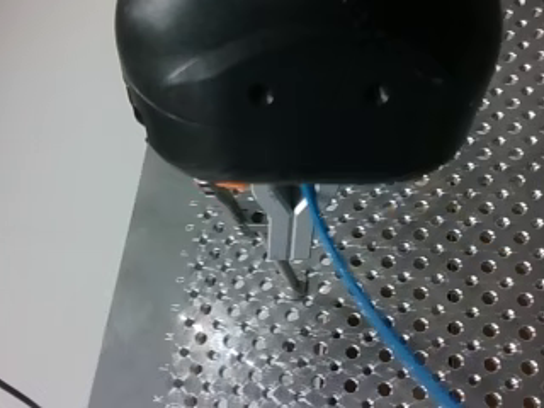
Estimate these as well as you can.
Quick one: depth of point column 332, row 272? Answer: 0.348 meters
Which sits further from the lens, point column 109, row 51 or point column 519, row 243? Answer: point column 109, row 51
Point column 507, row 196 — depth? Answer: 0.348 meters
